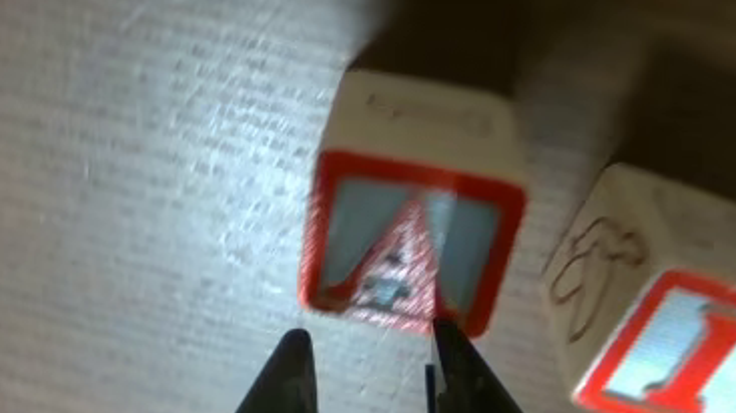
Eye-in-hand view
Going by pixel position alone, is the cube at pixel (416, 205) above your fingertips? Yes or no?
yes
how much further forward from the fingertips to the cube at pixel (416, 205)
6 mm
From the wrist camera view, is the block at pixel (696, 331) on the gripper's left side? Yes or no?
no
